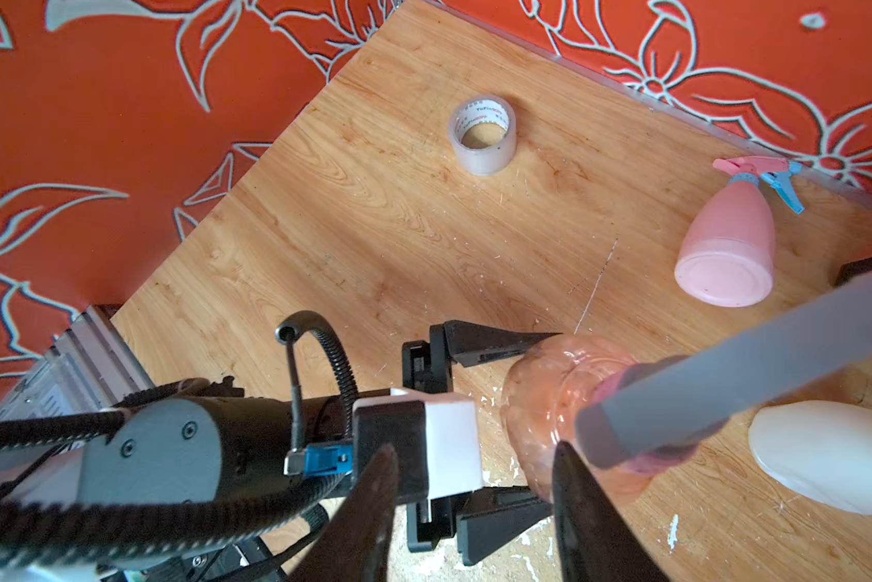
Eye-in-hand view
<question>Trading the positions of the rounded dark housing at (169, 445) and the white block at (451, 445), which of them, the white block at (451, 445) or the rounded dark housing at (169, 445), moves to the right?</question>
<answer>The rounded dark housing.</answer>
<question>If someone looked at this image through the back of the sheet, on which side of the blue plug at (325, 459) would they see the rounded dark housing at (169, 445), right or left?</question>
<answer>Right.</answer>
